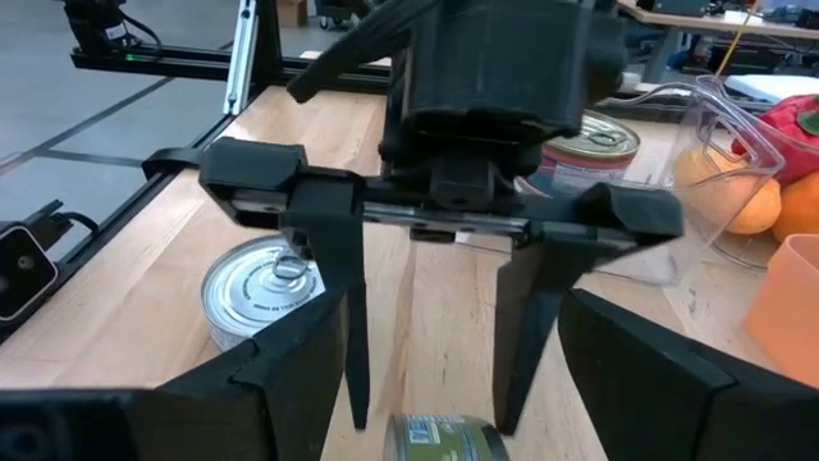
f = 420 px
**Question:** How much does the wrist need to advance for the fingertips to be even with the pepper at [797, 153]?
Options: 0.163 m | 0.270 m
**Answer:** 0.270 m

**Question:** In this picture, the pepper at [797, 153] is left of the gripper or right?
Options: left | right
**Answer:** right

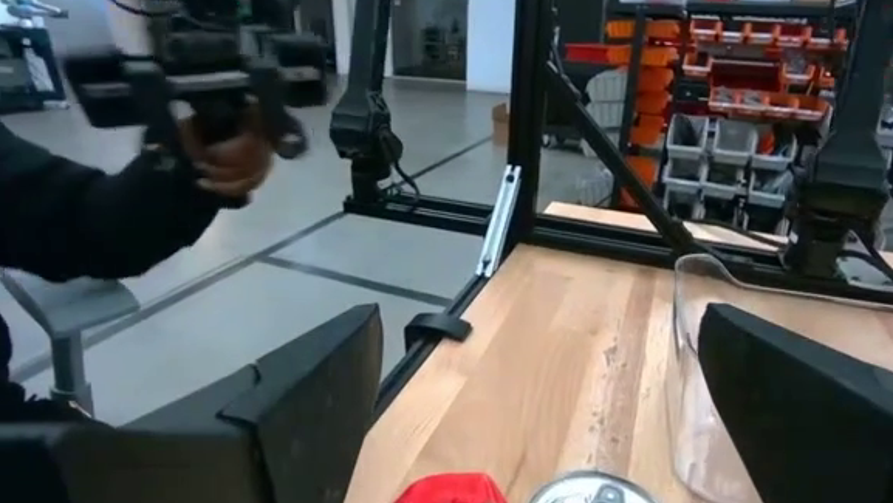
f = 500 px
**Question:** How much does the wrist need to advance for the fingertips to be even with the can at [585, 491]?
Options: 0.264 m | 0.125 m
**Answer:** 0.125 m

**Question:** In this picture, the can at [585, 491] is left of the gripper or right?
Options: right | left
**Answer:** right

